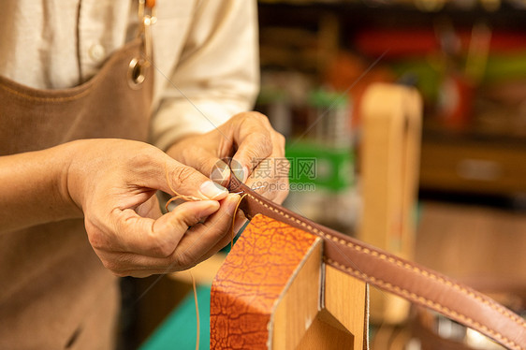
Find the distance between the metal rivet on apron at x=136, y=74 and the camera. Answer in m. roughly 0.73 metres
what length is the metal rivet on apron at x=136, y=74
Answer in m. roughly 0.03 metres
